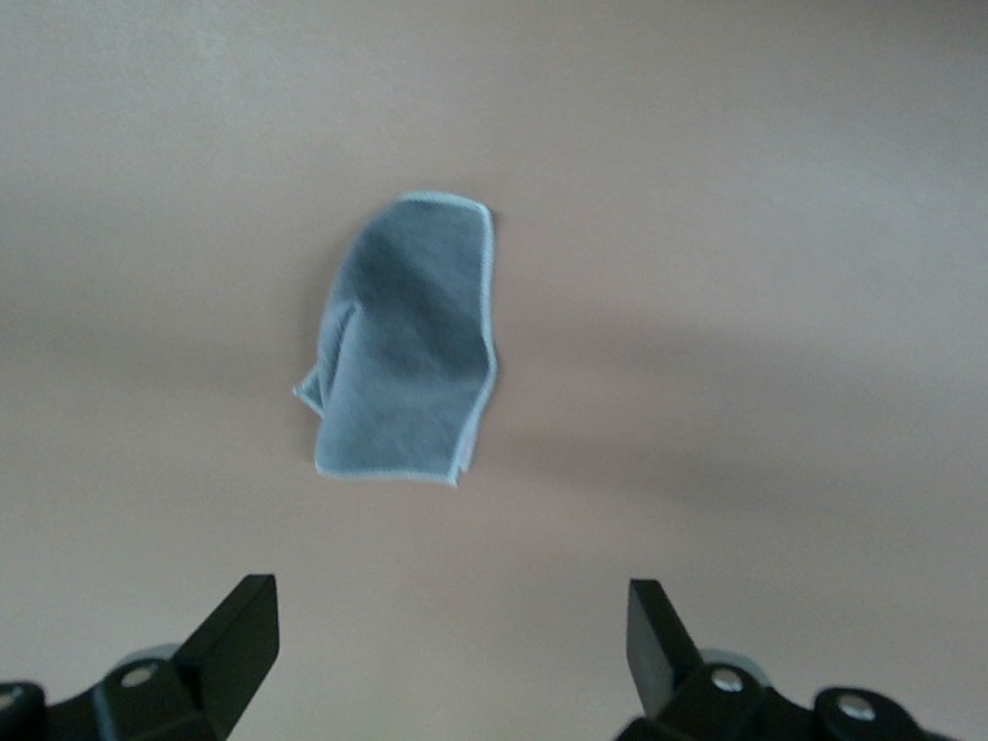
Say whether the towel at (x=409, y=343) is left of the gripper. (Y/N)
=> Y
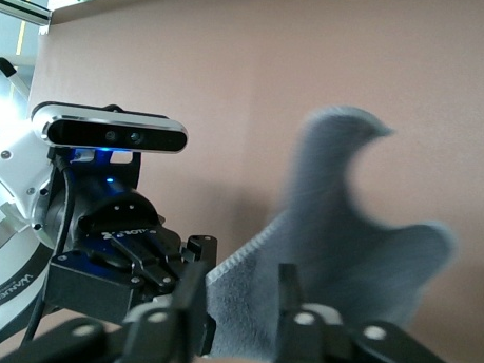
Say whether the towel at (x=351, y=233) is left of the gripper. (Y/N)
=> N
